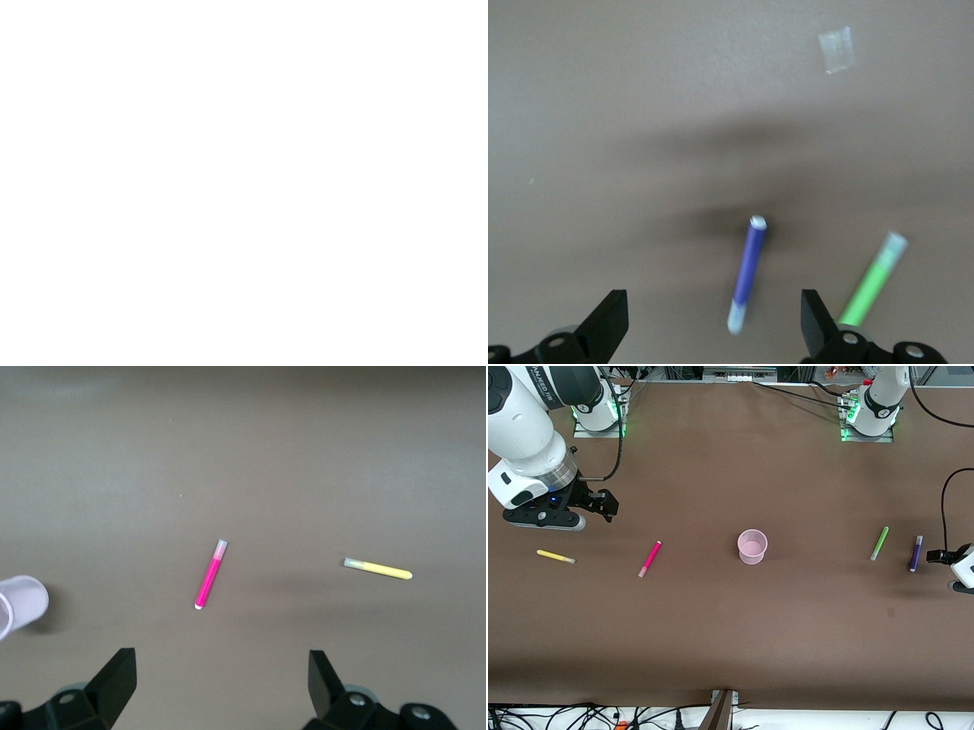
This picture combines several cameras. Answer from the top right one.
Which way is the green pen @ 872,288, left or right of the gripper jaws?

right

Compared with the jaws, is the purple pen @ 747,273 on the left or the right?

right

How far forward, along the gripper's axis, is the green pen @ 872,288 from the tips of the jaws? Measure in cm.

12.1 centimetres

